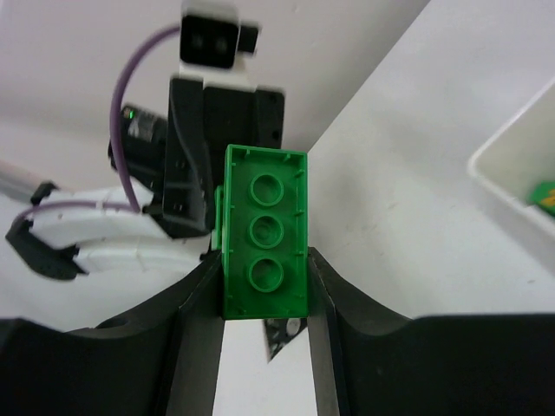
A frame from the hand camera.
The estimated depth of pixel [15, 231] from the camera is 42 cm.
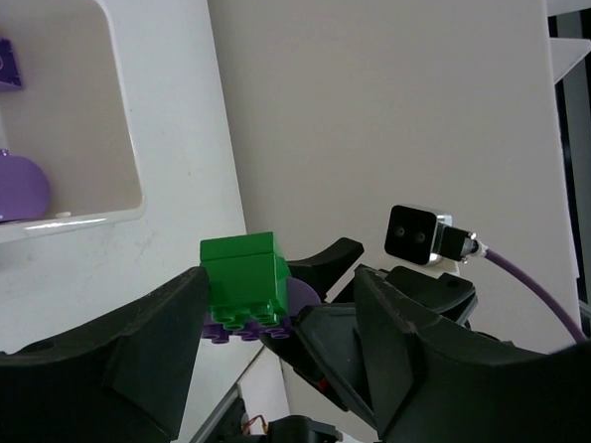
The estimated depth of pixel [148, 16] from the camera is 48 cm.
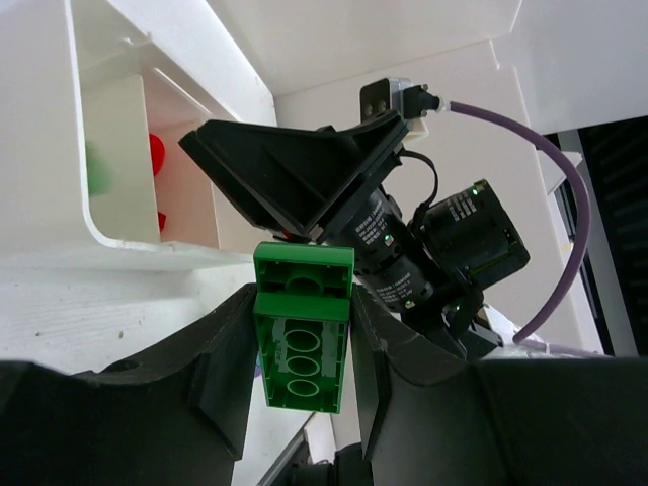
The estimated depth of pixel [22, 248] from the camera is 19 cm.
